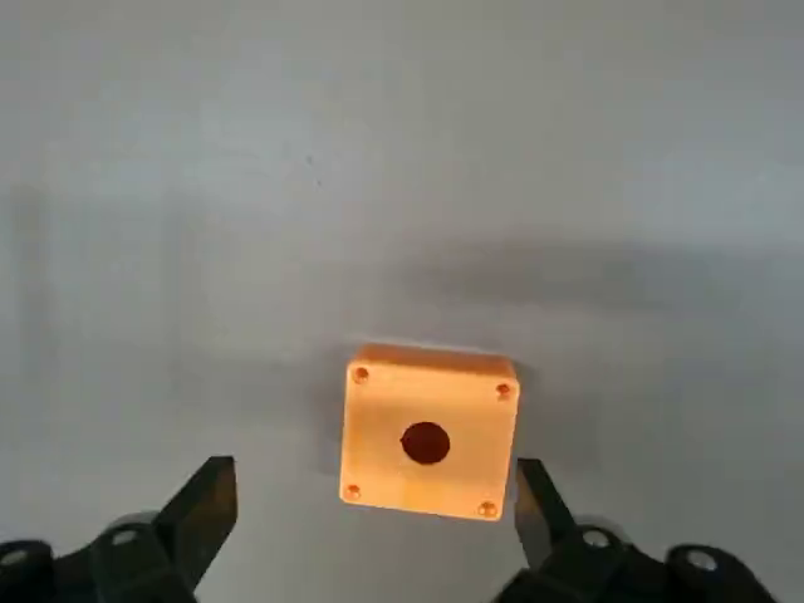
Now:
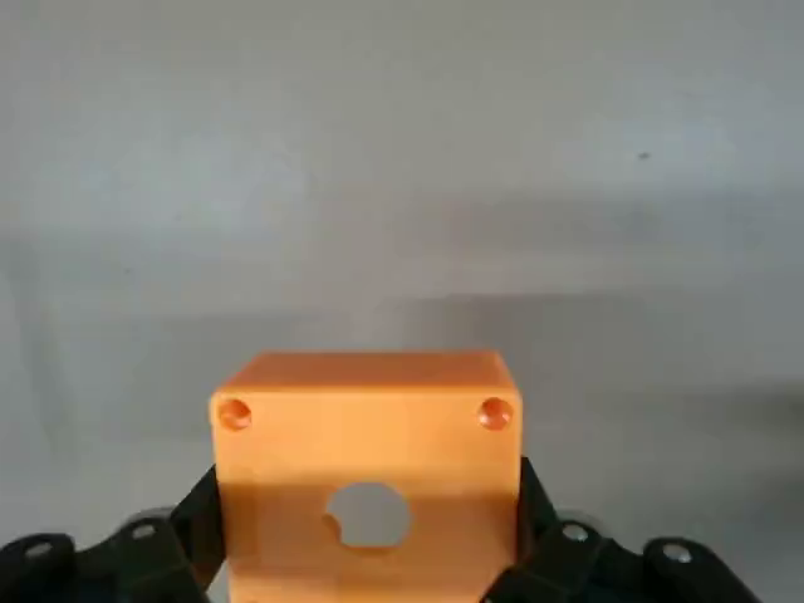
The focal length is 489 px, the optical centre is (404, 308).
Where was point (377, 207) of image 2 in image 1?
[637, 126]
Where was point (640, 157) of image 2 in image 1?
out of view
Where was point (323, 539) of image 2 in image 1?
moved
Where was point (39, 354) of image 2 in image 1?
[186, 248]
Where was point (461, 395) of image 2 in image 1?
moved
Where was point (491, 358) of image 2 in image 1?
moved
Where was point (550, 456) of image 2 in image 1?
[778, 466]
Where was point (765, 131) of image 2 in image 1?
out of view
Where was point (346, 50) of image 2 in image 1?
out of view
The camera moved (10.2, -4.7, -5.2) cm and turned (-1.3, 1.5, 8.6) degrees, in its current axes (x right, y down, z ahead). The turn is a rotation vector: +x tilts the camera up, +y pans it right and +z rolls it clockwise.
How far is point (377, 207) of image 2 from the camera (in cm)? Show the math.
Match in image 1: (637, 126)
Lens distortion: small
Without the rotation = (637, 126) rotated by (1.3, -1.5, -8.6) degrees = (593, 84)
Disparity in x = 593 − 377 = 216 px
Pixels from centre = 593 − 404 = 189 px
Depth = (focal length × move right − pixels from centre × move ahead) ÷ disparity = (489 × 10.2 − 189 × (-5.2)) ÷ 216 = (4987.8 − (-982.8)) ÷ 216 = 5970.6 ÷ 216 = 27.6 cm
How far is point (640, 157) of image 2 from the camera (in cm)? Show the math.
Match in image 1: out of view, so can't triangulate
Depth by eye ≈ 26.8 cm
